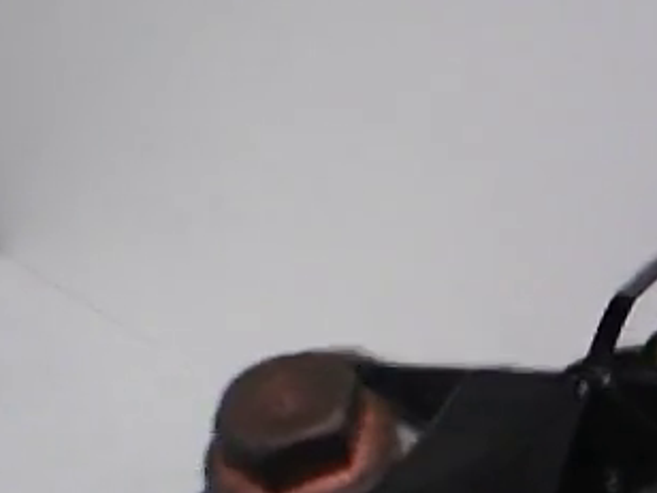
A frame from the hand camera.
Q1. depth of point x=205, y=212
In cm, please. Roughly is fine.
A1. Approximately 69 centimeters.

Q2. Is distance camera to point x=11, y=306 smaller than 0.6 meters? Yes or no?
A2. No.

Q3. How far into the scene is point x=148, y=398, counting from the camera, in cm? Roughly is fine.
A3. Approximately 70 centimeters.

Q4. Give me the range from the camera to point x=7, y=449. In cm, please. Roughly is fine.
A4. Approximately 59 centimeters.

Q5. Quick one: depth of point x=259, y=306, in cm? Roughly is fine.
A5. Approximately 69 centimeters.

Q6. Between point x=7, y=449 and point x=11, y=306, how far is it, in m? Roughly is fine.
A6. Approximately 0.17 meters.

